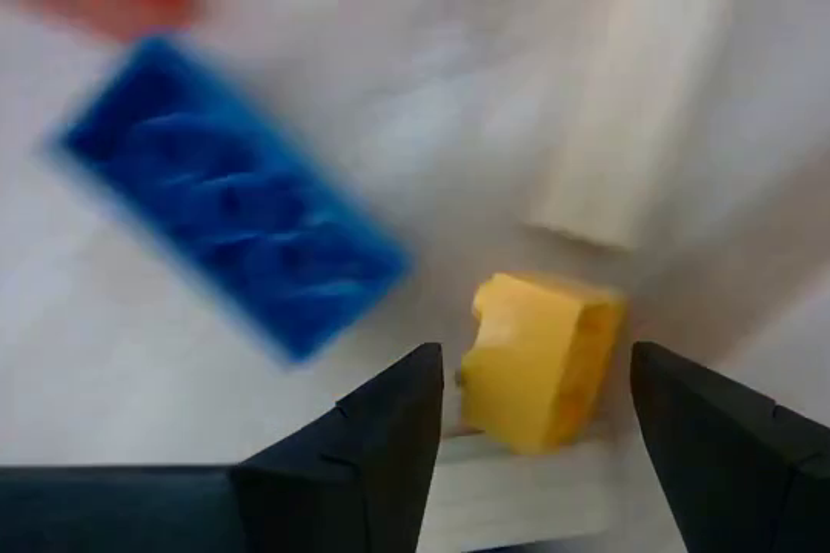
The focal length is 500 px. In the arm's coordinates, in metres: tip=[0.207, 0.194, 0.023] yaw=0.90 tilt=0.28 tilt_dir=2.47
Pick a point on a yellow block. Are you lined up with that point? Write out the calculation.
Yellow block: pixel (540, 357)
Spot straight below the gripper: (536, 367)
Error right in the image ≈ 0.000 m
Error up in the image ≈ 0.005 m
Image right, in the arm's axes = (cos(yaw), sin(yaw)) = (cos(0.90), sin(0.90)) = (0.622, 0.783)
Image up, in the arm's axes = (-sin(yaw), cos(yaw)) = (-0.783, 0.622)
Move = error right × image right + error up × image up = 0.000 × (0.622, 0.783) + 0.005 × (-0.783, 0.622) = (-0.004, 0.003) m
Target = tip + move = (0.207, 0.194) + (-0.004, 0.003) = (0.203, 0.197) m
Length of the move = √((-0.004)² + 0.003²) = 0.005 m
Lined up (within 0.02 m)? 0.005 < 0.02, so yes
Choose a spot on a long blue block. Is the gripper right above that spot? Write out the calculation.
Long blue block: pixel (226, 191)
Spot straight below the gripper: (536, 367)
Error right in the image ≈ -0.062 m
Error up in the image ≈ 0.038 m
Image right, in the arm's axes = (cos(yaw), sin(yaw)) = (cos(0.90), sin(0.90)) = (0.622, 0.783)
Image up, in the arm's axes = (-sin(yaw), cos(yaw)) = (-0.783, 0.622)
Move = error right × image right + error up × image up = -0.062 × (0.622, 0.783) + 0.038 × (-0.783, 0.622) = (-0.068, -0.025) m
Target = tip + move = (0.207, 0.194) + (-0.068, -0.025) = (0.139, 0.169) m
Length of the move = √((-0.068)² + (-0.025)²) = 0.072 m
Lined up (within 0.02 m)? 0.072 ≥ 0.02, so no
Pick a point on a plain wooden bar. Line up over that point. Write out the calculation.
Plain wooden bar: pixel (624, 123)
Spot straight below the gripper: (536, 367)
Error right in the image ≈ 0.020 m
Error up in the image ≈ 0.053 m
Image right, in the arm's axes = (cos(yaw), sin(yaw)) = (cos(0.90), sin(0.90)) = (0.622, 0.783)
Image up, in the arm's axes = (-sin(yaw), cos(yaw)) = (-0.783, 0.622)
Move = error right × image right + error up × image up = 0.020 × (0.622, 0.783) + 0.053 × (-0.783, 0.622) = (-0.029, 0.049) m
Target = tip + move = (0.207, 0.194) + (-0.029, 0.049) = (0.178, 0.243) m
Length of the move = √((-0.029)² + 0.049²) = 0.057 m
Lined up already (within 0.02 m)? 0.057 ≥ 0.02, so no
